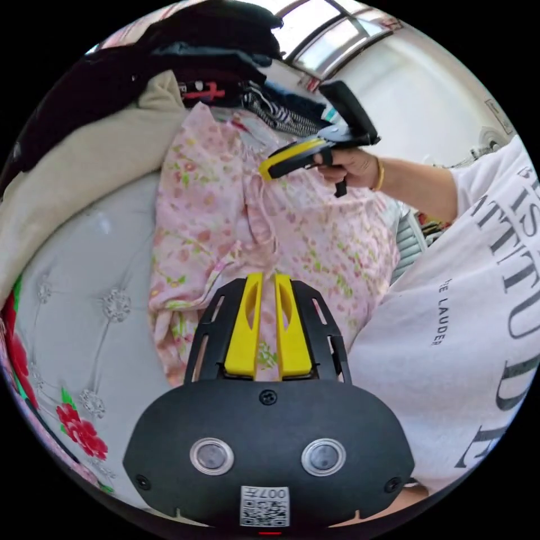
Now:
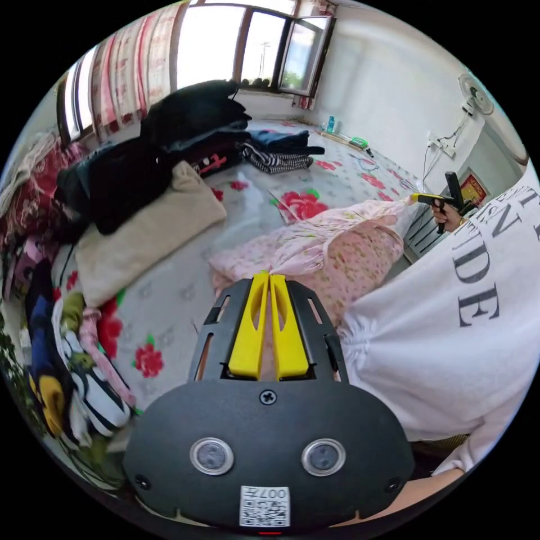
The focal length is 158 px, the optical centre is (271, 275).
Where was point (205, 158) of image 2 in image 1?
[199, 82]
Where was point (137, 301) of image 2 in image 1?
out of view
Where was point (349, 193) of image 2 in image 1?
hidden
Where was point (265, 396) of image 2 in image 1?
on the gripper
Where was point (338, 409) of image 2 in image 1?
on the gripper
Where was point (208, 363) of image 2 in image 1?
on the gripper
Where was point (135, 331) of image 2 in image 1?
out of view
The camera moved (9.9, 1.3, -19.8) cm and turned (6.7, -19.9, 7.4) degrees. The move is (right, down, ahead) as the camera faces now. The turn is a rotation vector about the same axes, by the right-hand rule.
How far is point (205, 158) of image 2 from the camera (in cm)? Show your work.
Match in image 1: (199, 82)
Lens distortion: too large to triangulate
Depth by eye: about 50.3 cm
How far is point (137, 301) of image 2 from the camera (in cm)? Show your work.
Match in image 1: out of view, so can't triangulate
Depth by eye: about 31.5 cm
